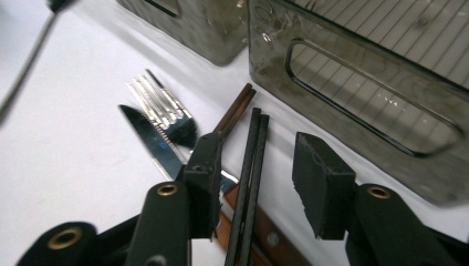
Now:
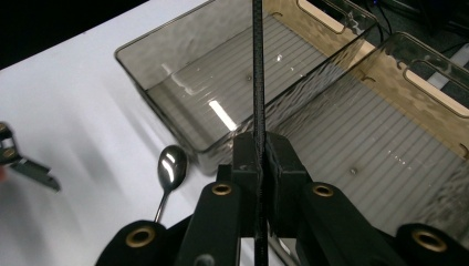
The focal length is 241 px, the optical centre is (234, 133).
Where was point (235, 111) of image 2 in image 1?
out of view
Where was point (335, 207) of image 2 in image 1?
on the gripper
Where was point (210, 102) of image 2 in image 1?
out of view
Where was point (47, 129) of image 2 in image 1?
out of view
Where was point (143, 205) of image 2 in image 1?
[31, 27]
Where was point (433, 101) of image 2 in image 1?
out of view
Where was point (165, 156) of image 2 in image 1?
out of view
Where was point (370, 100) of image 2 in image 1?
out of view
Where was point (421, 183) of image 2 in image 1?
out of view
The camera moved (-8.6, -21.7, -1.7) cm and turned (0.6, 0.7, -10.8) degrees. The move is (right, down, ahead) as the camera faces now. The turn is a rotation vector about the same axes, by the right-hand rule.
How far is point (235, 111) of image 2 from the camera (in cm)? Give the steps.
Match in image 1: out of view, so can't triangulate
Estimated depth ≈ 30.7 cm
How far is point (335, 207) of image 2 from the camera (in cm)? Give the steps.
Match in image 1: it moves with the camera, so can't triangulate
Estimated depth ≈ 6.2 cm
